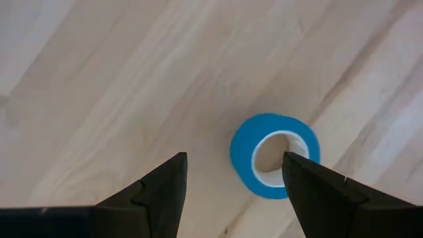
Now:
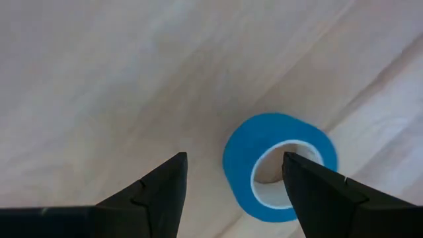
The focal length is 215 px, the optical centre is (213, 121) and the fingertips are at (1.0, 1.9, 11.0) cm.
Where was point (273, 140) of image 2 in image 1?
[265, 133]
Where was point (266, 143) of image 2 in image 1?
[261, 136]
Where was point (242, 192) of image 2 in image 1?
[245, 175]
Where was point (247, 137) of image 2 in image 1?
[244, 134]
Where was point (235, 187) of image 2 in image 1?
[239, 172]
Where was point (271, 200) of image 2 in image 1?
[270, 180]
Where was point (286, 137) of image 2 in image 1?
[275, 129]
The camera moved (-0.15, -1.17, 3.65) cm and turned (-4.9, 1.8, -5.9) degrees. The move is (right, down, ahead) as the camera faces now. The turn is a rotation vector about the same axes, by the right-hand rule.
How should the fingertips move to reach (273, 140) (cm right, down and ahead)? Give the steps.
Match in image 1: (265, 133)
Lens distortion: small
Without the rotation = (265, 133) rotated by (4.9, -1.8, 5.9) degrees = (257, 119)
Shift in y = 119 - 140 = -21 px
Pixels from centre = 119 - 121 = -2 px
Depth = (focal length * move down - pixels from centre * move ahead) / shift = (215 * (-1.17) - (-2) * 3.65) / (-21) = (-251.55 - (-7.3)) / (-21) = -244.25 / (-21) = 11.6 cm
Right of the camera = (x - centre x) * depth / focal length = (273 - 213) * 11.6 / 215 = 3.2 cm
Down from the camera = (y - centre y) * depth / focal length = (140 - 121) * 11.6 / 215 = 1.0 cm
From the fingertips = (right, down, depth) - fingertips = (3.2, 1.0, 11.6) - (1.0, 1.9, 11.0) = (2.2, -0.9, 0.6) cm
Between the fingers? maybe
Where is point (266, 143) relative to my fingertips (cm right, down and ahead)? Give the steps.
Match in image 1: (261, 136)
Lens distortion: small
Without the rotation = (261, 136) rotated by (4.9, -1.8, 5.9) degrees = (253, 122)
Shift in y = 122 - 143 = -21 px
Pixels from centre = 122 - 121 = 1 px
Depth = (focal length * move down - pixels from centre * move ahead) / shift = (215 * (-1.17) - 1 * 3.65) / (-21) = (-251.55 - 3.65) / (-21) = -255.2 / (-21) = 12.2 cm
Right of the camera = (x - centre x) * depth / focal length = (266 - 213) * 12.2 / 215 = 3.0 cm
Down from the camera = (y - centre y) * depth / focal length = (143 - 121) * 12.2 / 215 = 1.2 cm
From the fingertips = (right, down, depth) - fingertips = (3.0, 1.2, 12.2) - (1.0, 1.9, 11.0) = (2.0, -0.7, 1.2) cm
Between the fingers? maybe
